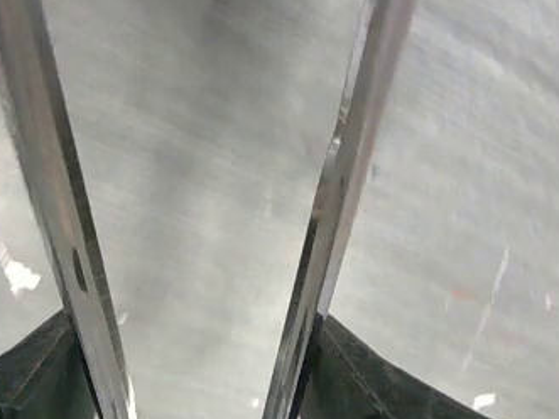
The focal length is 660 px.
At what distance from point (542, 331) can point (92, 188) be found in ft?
0.54

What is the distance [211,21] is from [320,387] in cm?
7.4

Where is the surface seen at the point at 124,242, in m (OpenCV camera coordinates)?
(-0.043, 0.009, 0.182)

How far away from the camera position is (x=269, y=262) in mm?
194

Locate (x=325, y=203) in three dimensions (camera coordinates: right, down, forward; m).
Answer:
(0.012, -0.001, 0.178)

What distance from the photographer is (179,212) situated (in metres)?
0.17

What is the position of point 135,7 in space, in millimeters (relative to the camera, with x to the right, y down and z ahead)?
(-28, -40, 130)

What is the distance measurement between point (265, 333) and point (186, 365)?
34 mm

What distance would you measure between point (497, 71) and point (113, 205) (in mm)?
97

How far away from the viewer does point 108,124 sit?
0.495 ft

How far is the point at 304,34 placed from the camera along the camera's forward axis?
14.0 centimetres

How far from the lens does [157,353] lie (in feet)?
0.75

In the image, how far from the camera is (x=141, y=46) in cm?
13.7

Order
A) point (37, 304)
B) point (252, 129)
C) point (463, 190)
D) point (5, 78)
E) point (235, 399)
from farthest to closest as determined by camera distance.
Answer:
point (235, 399) > point (37, 304) > point (463, 190) > point (252, 129) > point (5, 78)

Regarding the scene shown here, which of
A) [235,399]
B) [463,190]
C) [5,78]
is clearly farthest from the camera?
[235,399]

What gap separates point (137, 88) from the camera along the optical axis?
14.5 centimetres

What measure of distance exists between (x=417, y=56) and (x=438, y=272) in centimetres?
8.1

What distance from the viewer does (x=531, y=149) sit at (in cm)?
17.1

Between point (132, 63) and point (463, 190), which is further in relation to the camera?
point (463, 190)

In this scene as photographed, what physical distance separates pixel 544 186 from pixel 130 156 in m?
0.11

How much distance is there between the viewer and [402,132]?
162 mm

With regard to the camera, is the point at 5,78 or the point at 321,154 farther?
the point at 321,154

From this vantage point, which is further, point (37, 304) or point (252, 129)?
point (37, 304)
